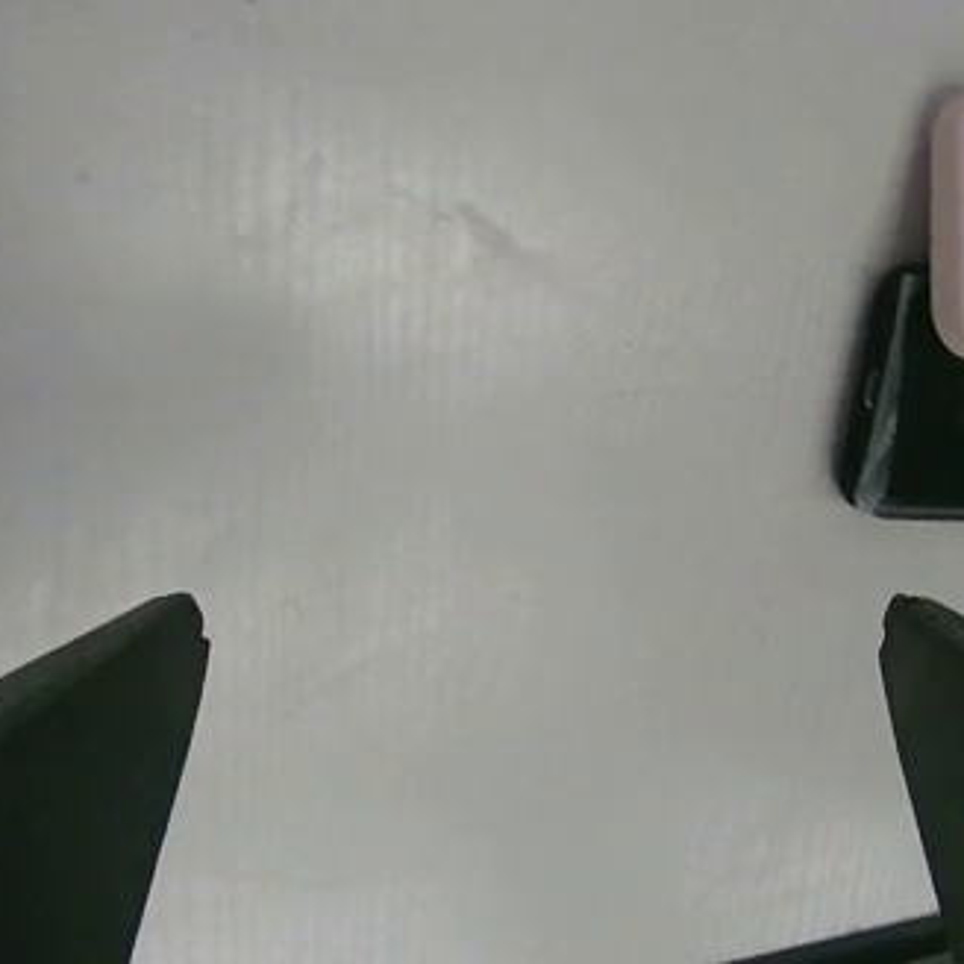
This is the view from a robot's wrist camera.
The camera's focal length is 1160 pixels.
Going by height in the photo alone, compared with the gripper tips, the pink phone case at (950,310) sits higher.
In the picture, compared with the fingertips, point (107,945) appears lower.
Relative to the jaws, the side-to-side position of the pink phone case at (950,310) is 110 millimetres to the right.
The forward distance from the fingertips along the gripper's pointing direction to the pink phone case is 156 millimetres.
